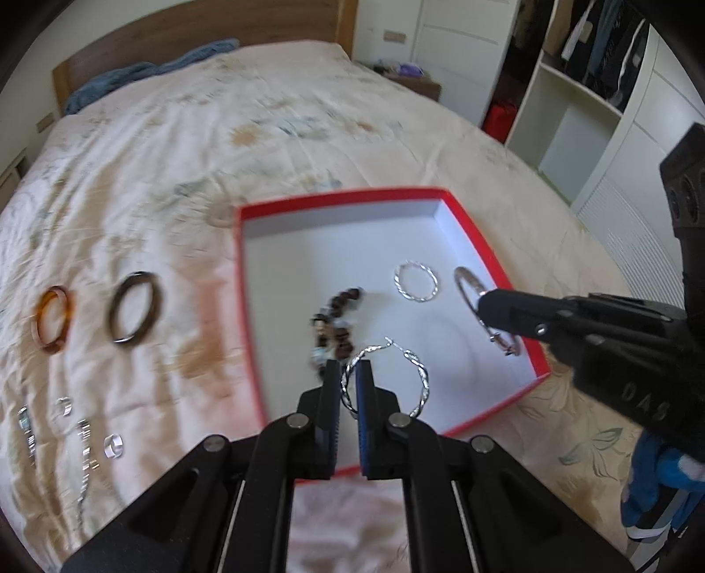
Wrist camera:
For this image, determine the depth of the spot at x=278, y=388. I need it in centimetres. around 17.2 cm
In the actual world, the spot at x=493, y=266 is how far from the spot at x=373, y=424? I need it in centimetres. around 19.3 cm
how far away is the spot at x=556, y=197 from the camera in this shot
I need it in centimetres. around 34.8 cm
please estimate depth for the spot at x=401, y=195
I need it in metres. around 0.244 m
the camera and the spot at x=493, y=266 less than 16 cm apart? no
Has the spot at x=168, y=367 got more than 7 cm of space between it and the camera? yes
